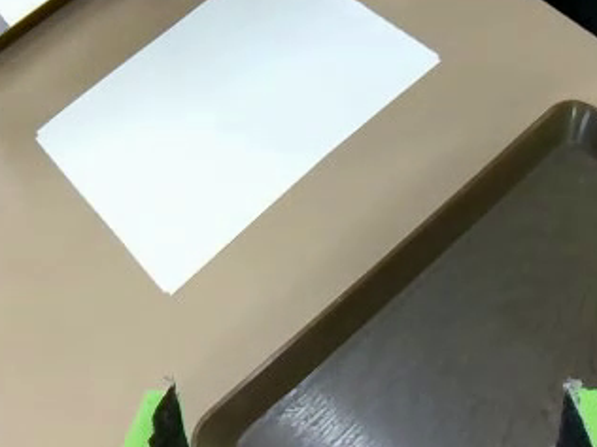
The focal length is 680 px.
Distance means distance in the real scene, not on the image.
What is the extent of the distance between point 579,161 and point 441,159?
0.353 feet

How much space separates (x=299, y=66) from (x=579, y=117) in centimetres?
23.6

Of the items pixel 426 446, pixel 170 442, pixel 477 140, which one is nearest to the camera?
pixel 170 442

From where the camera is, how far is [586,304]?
44.2 cm

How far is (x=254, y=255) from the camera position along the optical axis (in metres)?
0.503

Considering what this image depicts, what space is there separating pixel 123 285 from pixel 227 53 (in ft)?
0.739

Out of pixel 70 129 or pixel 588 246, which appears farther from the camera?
pixel 70 129

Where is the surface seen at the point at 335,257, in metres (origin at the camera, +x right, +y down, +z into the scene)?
(0.026, 0.025, 0.493)

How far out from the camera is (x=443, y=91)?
1.782 ft

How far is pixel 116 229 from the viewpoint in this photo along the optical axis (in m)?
0.529

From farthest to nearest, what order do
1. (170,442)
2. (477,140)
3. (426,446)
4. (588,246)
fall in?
(477,140), (588,246), (426,446), (170,442)

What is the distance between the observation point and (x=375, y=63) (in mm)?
565

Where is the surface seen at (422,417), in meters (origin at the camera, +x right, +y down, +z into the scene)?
(0.079, 0.127, 0.427)

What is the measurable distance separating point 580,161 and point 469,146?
0.088 m

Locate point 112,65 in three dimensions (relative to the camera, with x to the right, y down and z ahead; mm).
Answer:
(-174, -145, 606)

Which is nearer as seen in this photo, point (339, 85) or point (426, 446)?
point (426, 446)

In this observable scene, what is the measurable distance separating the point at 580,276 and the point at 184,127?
336mm

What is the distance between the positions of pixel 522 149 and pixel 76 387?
14.67 inches

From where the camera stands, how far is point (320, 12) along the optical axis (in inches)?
23.56

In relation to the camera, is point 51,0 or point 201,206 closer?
point 201,206

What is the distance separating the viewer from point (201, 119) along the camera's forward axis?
0.563 metres

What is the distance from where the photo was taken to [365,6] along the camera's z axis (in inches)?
23.40

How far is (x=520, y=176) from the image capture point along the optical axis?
49.0cm
